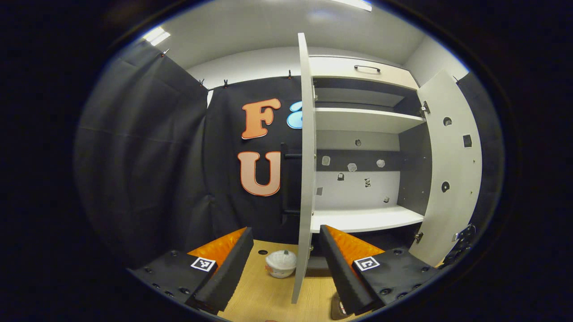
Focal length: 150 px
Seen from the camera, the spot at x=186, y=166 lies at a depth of 718 millimeters.
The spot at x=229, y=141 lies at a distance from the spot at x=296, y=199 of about 612 millimeters.
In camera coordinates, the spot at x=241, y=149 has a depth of 890 millimeters.
